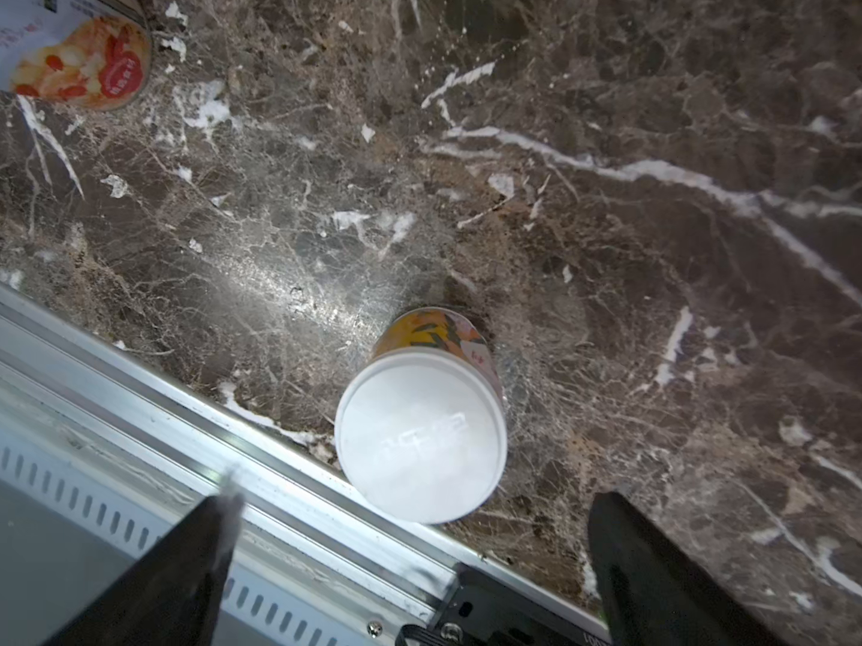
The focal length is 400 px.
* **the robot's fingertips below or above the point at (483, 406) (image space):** below
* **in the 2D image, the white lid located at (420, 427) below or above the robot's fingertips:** above
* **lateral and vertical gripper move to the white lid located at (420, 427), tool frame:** right by 0.4 cm, then down by 2.3 cm
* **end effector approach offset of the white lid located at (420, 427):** 5.2 cm
